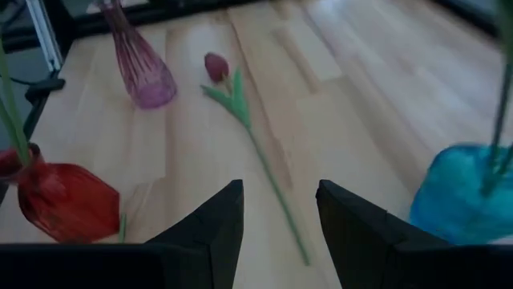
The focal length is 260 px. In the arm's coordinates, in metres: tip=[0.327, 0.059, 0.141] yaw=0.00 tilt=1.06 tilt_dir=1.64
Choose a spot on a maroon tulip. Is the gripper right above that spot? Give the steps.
Maroon tulip: pixel (216, 64)
Spot straight below the gripper: (293, 277)
Gap right in the picture ≈ -0.091 m
Gap up in the picture ≈ 0.288 m
Picture right, in the arm's axes = (cos(yaw), sin(yaw)) = (cos(0.00), sin(0.00)) = (1.000, 0.000)
Picture up, in the arm's axes = (-sin(yaw), cos(yaw)) = (0.000, 1.000)
Move = gap right × picture right + gap up × picture up = -0.091 × (1.000, 0.000) + 0.288 × (0.000, 1.000) = (-0.091, 0.288) m
New position = tip + move = (0.327, 0.059) + (-0.091, 0.288) = (0.236, 0.347) m
Length of the move = √((-0.091)² + 0.288²) = 0.302 m
Lined up (within 0.02 m)? 0.302 ≥ 0.02, so no
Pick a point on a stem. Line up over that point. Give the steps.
Stem: pixel (260, 153)
Spot straight below the gripper: (293, 277)
Gap right in the picture ≈ -0.028 m
Gap up in the picture ≈ 0.136 m
Picture right, in the arm's axes = (cos(yaw), sin(yaw)) = (cos(0.00), sin(0.00)) = (1.000, 0.000)
Picture up, in the arm's axes = (-sin(yaw), cos(yaw)) = (0.000, 1.000)
Move = gap right × picture right + gap up × picture up = -0.028 × (1.000, 0.000) + 0.136 × (0.000, 1.000) = (-0.028, 0.136) m
New position = tip + move = (0.327, 0.059) + (-0.028, 0.136) = (0.299, 0.195) m
Length of the move = √((-0.028)² + 0.136²) = 0.139 m
Lined up before moving (within 0.02 m)? 0.139 ≥ 0.02, so no
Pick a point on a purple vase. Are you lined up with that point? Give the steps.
Purple vase: pixel (150, 84)
Spot straight below the gripper: (293, 277)
Gap right in the picture ≈ -0.177 m
Gap up in the picture ≈ 0.239 m
Picture right, in the arm's axes = (cos(yaw), sin(yaw)) = (cos(0.00), sin(0.00)) = (1.000, 0.000)
Picture up, in the arm's axes = (-sin(yaw), cos(yaw)) = (0.000, 1.000)
Move = gap right × picture right + gap up × picture up = -0.177 × (1.000, 0.000) + 0.239 × (0.000, 1.000) = (-0.177, 0.239) m
New position = tip + move = (0.327, 0.059) + (-0.177, 0.239) = (0.150, 0.298) m
Length of the move = √((-0.177)² + 0.239²) = 0.297 m
Lined up (within 0.02 m)? 0.297 ≥ 0.02, so no
